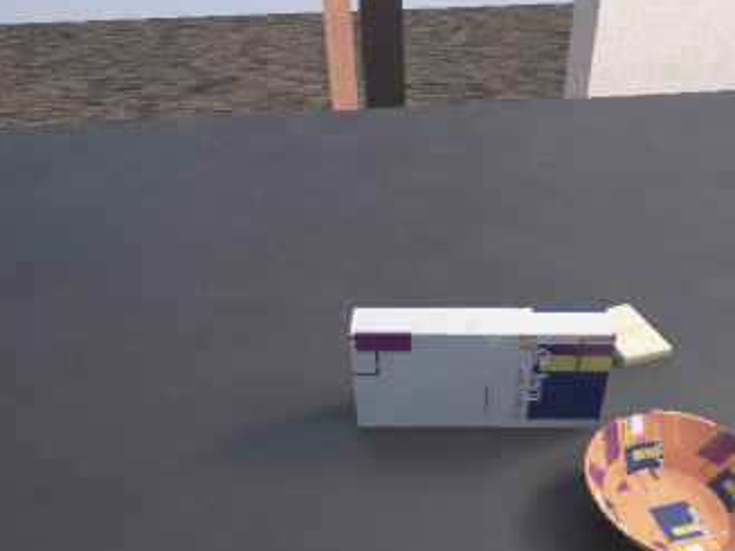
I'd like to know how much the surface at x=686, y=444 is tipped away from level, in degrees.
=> 56°.
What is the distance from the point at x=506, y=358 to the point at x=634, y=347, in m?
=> 0.124 m.
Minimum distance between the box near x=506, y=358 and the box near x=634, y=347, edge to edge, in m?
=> 0.042 m.
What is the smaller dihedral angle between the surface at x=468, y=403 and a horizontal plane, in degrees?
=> 90°.
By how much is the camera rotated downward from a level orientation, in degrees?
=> 32°.
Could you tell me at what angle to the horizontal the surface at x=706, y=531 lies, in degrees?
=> 0°.
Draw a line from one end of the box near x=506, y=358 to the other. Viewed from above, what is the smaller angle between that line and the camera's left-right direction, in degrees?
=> 5°.
